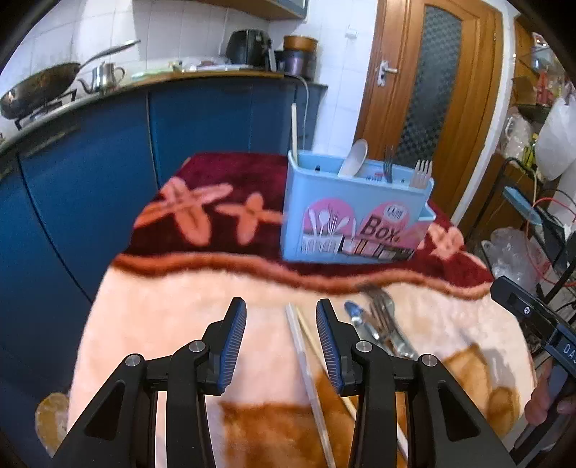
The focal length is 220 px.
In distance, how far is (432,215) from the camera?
240 millimetres

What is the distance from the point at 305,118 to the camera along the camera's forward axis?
124.9 centimetres

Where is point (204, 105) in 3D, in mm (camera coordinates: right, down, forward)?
(-258, -463, 592)

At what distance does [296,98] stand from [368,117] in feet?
1.541

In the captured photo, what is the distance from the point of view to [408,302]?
217 mm

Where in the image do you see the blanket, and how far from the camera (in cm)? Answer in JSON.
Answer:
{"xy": [201, 215], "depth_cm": 29.0}

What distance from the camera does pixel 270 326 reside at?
0.608ft

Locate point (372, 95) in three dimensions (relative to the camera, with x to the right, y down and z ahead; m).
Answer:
(0.541, -0.916, 1.047)

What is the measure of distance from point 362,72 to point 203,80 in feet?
3.622

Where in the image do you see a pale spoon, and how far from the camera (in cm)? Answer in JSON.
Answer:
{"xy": [354, 158], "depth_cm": 21.8}

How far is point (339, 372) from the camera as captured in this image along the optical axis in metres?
0.067

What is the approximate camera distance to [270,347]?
0.563 ft

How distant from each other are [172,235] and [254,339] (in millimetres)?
168

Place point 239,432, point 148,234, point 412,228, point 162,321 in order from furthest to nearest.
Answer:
point 148,234 → point 412,228 → point 162,321 → point 239,432

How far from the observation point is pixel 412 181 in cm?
19.2

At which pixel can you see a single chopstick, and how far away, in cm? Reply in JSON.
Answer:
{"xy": [293, 130], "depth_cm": 21.1}

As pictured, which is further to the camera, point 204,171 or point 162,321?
point 204,171

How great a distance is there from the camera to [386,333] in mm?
185

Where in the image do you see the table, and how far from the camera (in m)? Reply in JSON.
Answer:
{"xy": [179, 323], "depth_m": 0.175}

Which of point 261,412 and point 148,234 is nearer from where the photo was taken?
point 261,412

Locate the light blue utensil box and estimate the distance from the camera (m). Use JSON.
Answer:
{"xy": [354, 219], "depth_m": 0.214}

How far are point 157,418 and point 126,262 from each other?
6.91 inches
